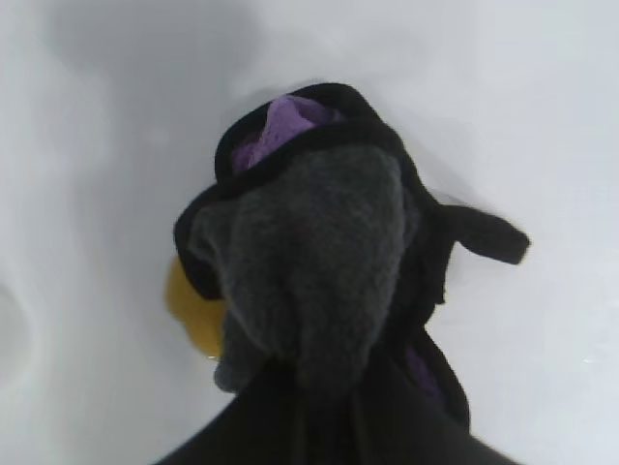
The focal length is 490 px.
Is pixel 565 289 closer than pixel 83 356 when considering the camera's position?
Yes

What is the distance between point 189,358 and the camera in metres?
0.21

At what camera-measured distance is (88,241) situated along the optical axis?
22.3 cm

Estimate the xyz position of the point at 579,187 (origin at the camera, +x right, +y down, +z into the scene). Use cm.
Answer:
(9.7, -1.2, 18.2)

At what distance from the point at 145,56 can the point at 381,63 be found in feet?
0.33

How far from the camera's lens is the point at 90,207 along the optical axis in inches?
8.77

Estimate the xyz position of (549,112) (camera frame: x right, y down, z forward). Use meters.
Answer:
(0.087, -0.040, 0.184)

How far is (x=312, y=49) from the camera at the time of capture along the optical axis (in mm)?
201

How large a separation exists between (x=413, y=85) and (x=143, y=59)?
4.56 inches

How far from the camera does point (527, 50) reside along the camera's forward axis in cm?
18.6

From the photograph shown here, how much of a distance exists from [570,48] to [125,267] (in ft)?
0.65

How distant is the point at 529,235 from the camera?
7.32 inches

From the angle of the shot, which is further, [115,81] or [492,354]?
[115,81]

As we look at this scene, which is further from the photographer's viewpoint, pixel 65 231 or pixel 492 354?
pixel 65 231

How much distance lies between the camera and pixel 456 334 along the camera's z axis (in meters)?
0.19

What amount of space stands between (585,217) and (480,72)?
66mm

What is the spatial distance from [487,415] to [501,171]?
9.2cm

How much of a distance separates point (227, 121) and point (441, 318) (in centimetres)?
11.8

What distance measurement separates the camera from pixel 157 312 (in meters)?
0.22

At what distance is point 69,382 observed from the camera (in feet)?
0.74

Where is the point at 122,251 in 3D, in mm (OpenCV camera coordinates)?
(-84, 13, 220)
